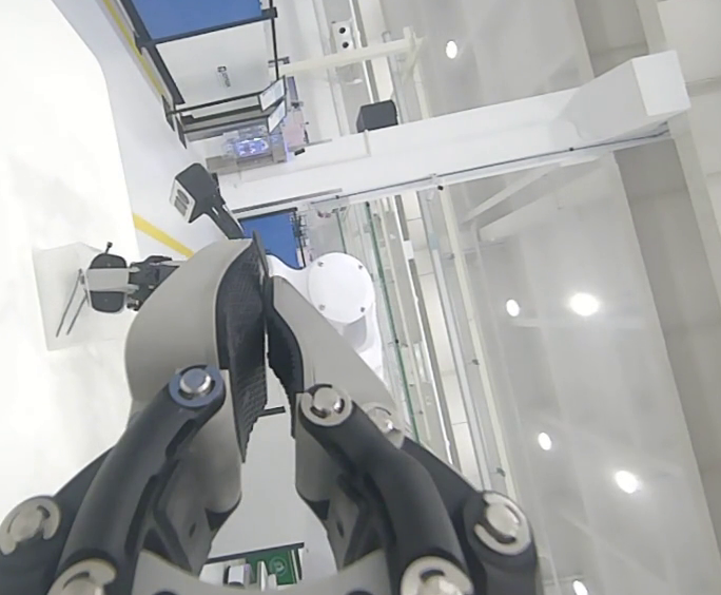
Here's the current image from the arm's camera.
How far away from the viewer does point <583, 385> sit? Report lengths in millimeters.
~3939 millimeters.
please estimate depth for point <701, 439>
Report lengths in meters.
~3.276 meters.
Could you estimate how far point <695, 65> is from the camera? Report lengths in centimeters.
~276.4 centimeters.
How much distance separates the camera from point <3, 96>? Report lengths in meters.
~0.348 meters.
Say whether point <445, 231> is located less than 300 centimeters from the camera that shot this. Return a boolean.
False
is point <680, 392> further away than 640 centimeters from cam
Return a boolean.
False
